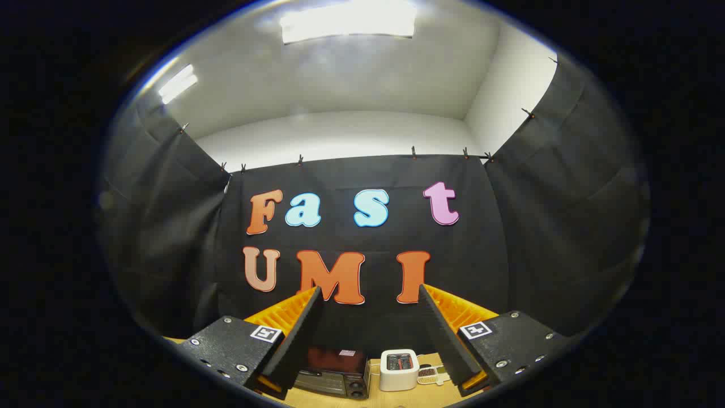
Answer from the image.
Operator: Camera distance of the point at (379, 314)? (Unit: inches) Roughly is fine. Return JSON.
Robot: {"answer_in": 27}
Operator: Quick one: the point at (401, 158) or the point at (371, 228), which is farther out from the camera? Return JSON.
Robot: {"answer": "point at (401, 158)"}
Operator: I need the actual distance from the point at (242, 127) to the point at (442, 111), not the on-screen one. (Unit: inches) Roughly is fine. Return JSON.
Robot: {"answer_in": 117}
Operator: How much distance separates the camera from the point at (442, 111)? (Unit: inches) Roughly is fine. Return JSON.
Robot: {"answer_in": 79}
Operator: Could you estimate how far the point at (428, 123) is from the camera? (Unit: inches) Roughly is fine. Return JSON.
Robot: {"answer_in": 77}
